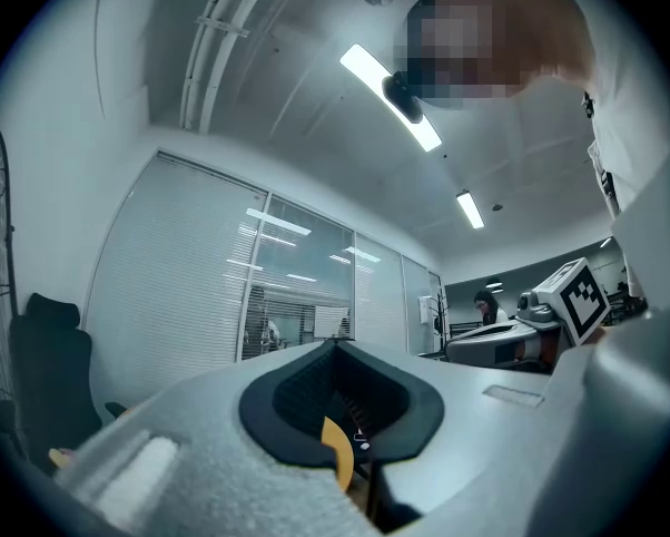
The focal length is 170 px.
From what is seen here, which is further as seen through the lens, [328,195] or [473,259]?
[473,259]

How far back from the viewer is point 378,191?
2.793m

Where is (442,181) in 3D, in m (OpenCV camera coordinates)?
(1.952, -1.561, 2.516)

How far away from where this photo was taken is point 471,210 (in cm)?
212.5

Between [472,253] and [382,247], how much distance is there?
2.851m

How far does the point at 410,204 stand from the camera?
3060 mm

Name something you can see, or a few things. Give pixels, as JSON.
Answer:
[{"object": "table", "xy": [336, 445]}]

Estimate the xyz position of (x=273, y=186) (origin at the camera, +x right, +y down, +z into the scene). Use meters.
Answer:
(-0.599, -0.792, 1.464)

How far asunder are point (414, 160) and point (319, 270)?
2.304m

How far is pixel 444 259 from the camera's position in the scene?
400.4 centimetres

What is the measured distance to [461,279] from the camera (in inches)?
142.44

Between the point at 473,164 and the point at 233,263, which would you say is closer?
the point at 233,263

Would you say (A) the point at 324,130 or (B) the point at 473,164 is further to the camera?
(B) the point at 473,164

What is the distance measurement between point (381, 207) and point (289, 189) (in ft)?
5.568

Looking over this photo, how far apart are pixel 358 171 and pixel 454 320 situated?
4.473m

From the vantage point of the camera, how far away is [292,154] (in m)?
1.707

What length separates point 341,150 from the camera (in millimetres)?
2132

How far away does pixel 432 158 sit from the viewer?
2.165m
